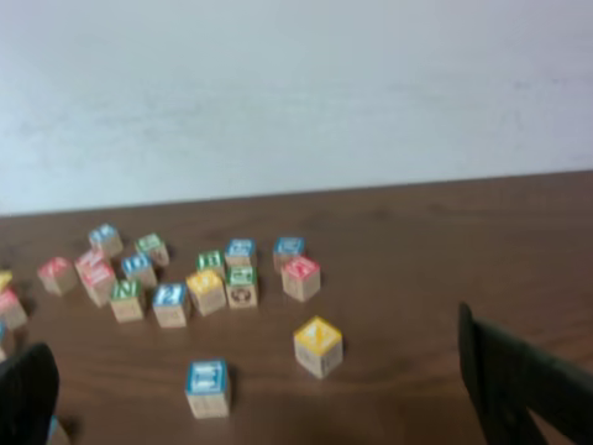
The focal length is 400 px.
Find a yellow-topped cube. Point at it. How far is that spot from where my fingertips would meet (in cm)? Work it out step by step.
Where the fingertips would meet: at (244, 367), depth: about 9.5 cm
Yellow-topped cube: at (316, 338), depth: about 34.0 cm
Forward = object depth - fingertip depth = 34.0 - 9.5 = 24.5 cm
Right of the fingertips: about 6.1 cm
Down from the fingertips: about 6.5 cm
Total distance = sqrt(forward^2 + right^2 + down^2) = sqrt(24.5^2 + 6.1^2 + 6.5^2) = 26.1 cm
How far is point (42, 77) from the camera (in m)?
0.564
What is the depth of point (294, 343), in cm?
34.7
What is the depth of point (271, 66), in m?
0.531
